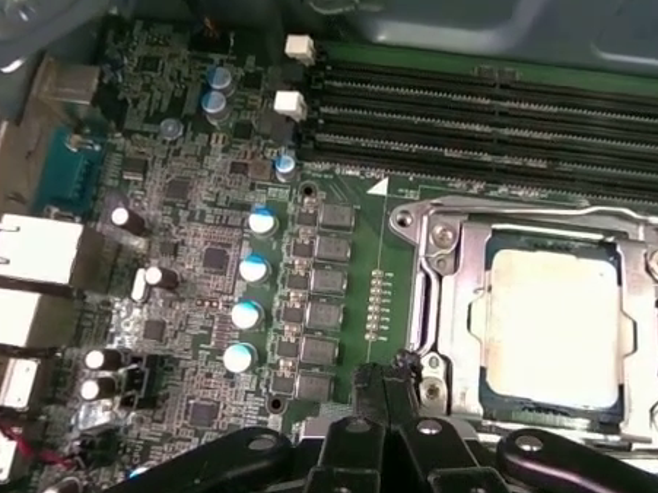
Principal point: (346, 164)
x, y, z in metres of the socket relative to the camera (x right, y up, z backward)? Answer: (0.031, -0.026, -0.182)
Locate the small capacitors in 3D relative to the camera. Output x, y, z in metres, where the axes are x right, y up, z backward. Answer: (-0.030, -0.033, -0.176)
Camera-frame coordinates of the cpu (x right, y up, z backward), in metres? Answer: (0.062, -0.048, -0.173)
